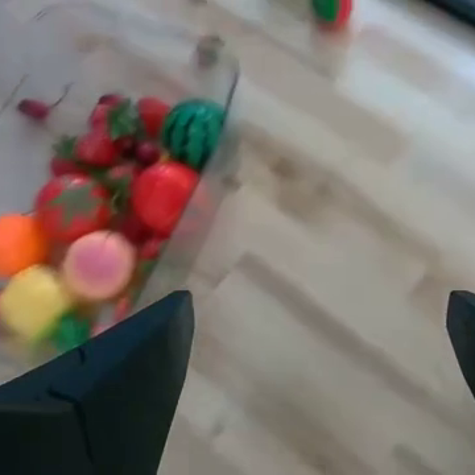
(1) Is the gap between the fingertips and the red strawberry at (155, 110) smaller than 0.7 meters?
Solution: yes
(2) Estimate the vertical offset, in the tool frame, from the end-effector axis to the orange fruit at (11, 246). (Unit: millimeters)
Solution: down: 66 millimeters
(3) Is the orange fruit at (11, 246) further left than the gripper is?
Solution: yes
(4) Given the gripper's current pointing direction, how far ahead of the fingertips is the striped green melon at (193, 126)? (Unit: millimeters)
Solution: approx. 253 millimeters
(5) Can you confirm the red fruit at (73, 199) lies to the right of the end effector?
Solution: no
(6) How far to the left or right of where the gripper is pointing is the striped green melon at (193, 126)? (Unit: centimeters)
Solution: left: 8.9 centimeters
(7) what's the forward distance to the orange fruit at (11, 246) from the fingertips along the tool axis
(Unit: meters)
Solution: approx. 0.207 meters
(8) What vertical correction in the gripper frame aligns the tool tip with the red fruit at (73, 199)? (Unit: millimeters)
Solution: down: 36 millimeters
